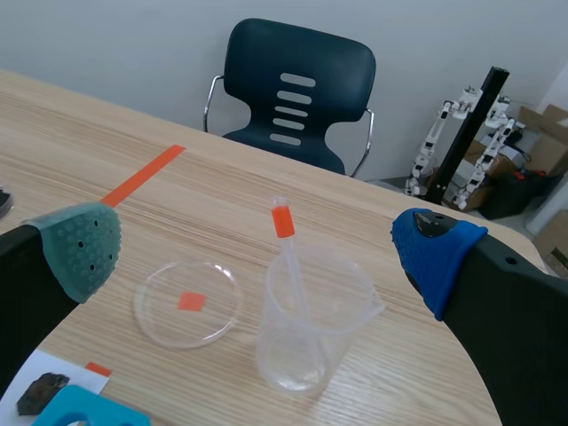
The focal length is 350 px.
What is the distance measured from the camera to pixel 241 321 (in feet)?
1.019

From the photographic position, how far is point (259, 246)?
39.1 centimetres

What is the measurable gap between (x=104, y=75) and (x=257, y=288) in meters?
1.059

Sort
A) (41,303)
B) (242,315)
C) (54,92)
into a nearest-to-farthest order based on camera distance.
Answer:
1. (41,303)
2. (242,315)
3. (54,92)

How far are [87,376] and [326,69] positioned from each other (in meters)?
0.992

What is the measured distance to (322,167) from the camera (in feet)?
3.880

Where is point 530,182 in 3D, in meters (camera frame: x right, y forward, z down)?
(1.416, 2.020, -0.167)

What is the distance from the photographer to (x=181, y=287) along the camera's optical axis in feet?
1.068

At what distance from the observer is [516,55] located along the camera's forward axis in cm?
167.4

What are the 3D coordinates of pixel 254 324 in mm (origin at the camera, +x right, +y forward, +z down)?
(-32, 312, 102)

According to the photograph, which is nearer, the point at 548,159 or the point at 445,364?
the point at 445,364

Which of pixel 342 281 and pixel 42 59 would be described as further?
pixel 42 59

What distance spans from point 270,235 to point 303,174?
0.152 m

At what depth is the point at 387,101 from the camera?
1.625 meters

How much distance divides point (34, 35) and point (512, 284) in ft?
4.209

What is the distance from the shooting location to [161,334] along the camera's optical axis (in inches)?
11.24

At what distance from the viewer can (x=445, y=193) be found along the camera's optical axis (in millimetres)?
1949

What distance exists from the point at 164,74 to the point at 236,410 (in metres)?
1.140

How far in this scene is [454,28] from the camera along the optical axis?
146.8cm

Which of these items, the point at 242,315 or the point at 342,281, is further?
the point at 242,315

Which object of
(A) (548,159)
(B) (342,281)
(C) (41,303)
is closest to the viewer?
(C) (41,303)

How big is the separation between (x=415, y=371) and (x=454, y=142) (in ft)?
5.482

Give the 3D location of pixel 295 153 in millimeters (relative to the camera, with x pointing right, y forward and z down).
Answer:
(18, 1197, -198)
